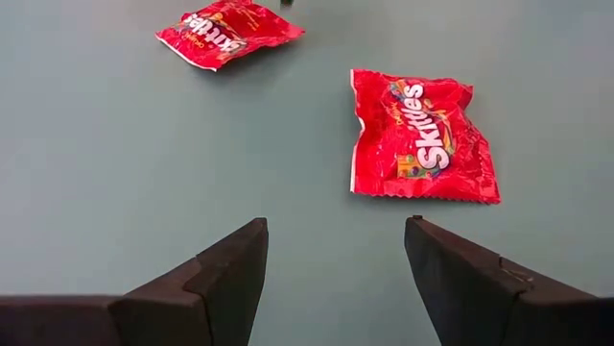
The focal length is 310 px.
the shiny red packet near x=420, y=158_width: 0.064 m
the shiny red packet near x=420, y=158 z distance from camera: 0.144 m
